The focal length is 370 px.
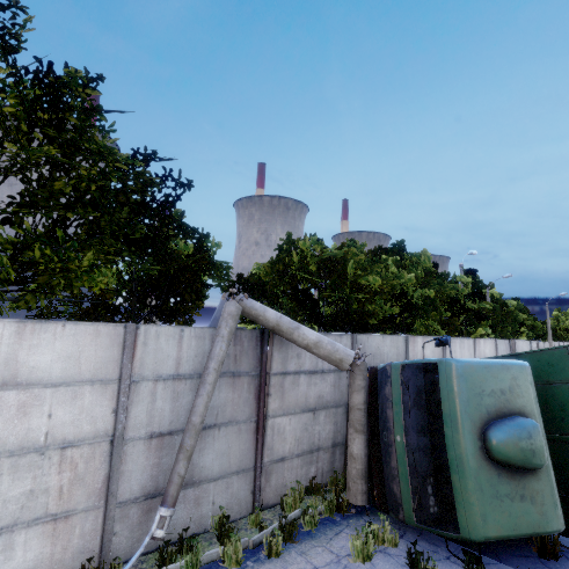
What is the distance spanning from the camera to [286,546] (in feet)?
22.6

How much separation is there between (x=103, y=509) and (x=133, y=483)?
50 cm

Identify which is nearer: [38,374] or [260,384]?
[38,374]

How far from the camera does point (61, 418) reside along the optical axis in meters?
5.95

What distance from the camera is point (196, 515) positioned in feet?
23.6

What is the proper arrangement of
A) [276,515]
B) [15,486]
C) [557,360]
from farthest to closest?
[276,515] → [557,360] → [15,486]

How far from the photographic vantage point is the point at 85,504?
19.9 feet

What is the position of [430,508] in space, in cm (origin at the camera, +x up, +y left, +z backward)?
(-407, -269, -693)

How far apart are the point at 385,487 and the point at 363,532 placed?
1486 mm

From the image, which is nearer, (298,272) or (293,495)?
(293,495)

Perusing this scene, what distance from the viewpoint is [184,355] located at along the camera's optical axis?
7215 millimetres

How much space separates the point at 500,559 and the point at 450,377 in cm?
315

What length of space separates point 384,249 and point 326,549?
20549mm

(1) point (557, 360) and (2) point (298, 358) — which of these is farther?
(2) point (298, 358)

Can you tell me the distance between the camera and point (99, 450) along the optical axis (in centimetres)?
625

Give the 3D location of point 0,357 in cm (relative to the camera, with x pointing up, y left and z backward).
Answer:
(-101, 398, -552)

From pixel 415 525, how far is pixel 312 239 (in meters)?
8.77

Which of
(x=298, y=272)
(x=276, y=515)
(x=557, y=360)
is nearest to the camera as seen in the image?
(x=557, y=360)

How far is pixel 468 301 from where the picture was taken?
22.8 meters

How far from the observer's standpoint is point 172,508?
6.39 metres

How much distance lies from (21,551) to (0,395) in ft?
6.99

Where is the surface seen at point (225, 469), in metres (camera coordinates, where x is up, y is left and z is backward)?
(-3.64, 1.14, -7.65)

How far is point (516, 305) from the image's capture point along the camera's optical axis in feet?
181
